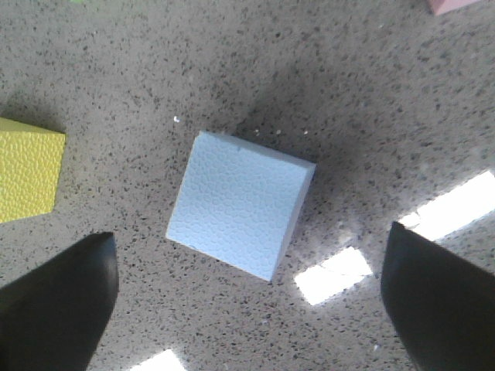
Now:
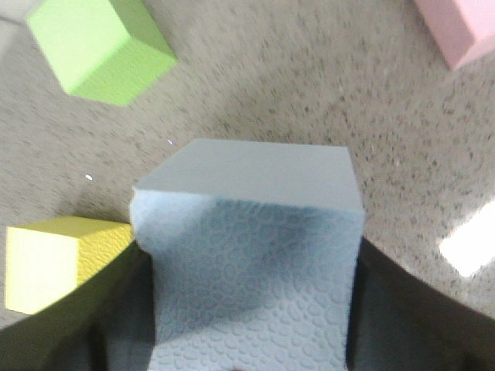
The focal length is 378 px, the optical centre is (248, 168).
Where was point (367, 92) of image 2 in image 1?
[344, 26]
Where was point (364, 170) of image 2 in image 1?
[327, 108]
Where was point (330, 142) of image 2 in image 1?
[297, 74]
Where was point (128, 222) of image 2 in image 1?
[64, 133]
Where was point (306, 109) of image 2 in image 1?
[277, 35]
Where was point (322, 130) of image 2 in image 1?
[291, 60]
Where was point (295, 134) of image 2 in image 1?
[261, 59]
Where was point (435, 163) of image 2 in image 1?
[400, 110]
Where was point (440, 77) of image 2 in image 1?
[421, 21]
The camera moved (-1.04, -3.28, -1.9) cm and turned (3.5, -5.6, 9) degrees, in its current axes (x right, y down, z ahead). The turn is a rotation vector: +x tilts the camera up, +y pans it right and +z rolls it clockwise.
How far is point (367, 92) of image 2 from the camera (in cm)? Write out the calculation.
In image 1: (344, 26)
Lens distortion: small
With the camera's turn undone = (344, 26) rotated by (-3.5, 5.6, -9) degrees = (360, 32)
Disparity in y = 32 - 92 = -60 px
Pixels from centre = 32 - 168 = -136 px
Depth = (focal length × move down - pixels from centre × move ahead) / disparity = (378 × (-3.28) - (-136) × (-1.9)) / (-60) = (-1239.84 - 258.4) / (-60) = -1498.24 / (-60) = 25.0 cm
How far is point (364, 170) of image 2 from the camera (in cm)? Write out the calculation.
In image 1: (327, 108)
Lens distortion: small
With the camera's turn undone = (327, 108) rotated by (-3.5, 5.6, -9) degrees = (357, 116)
Disparity in y = 116 - 170 = -54 px
Pixels from centre = 116 - 168 = -52 px
Depth = (focal length × move down - pixels from centre × move ahead) / disparity = (378 × (-3.28) - (-52) × (-1.9)) / (-54) = (-1239.84 - 98.8) / (-54) = -1338.64 / (-54) = 24.8 cm
